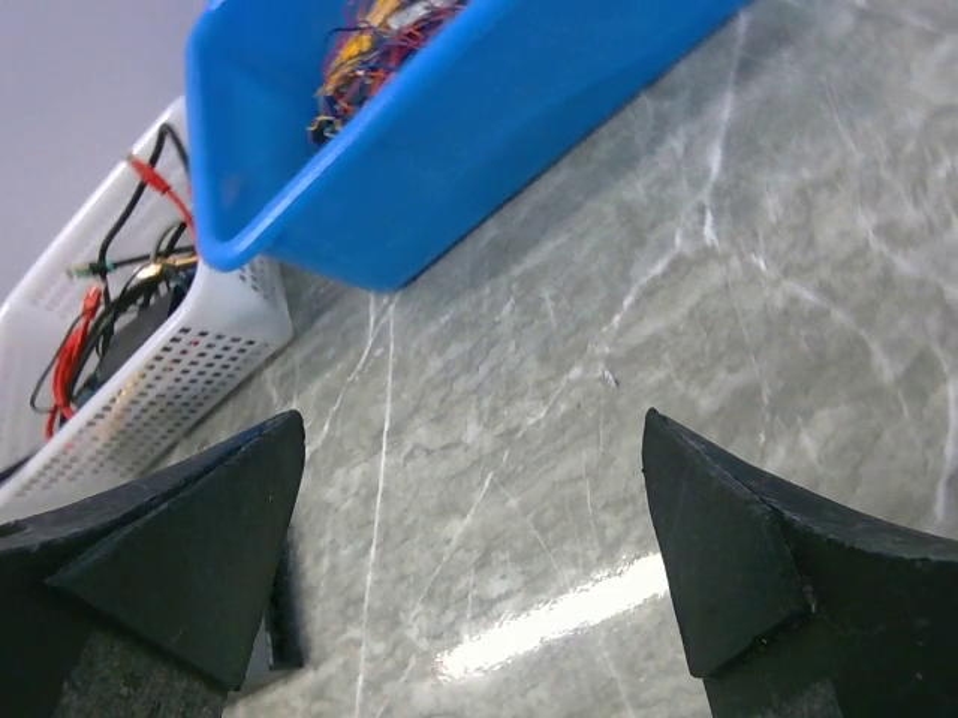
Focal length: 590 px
- Does the end effector need a leftward or rightward shift to align with the basket near (151, 382)?
- Left.
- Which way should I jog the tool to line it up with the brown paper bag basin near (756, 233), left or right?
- This photo doesn't show any brown paper bag basin.
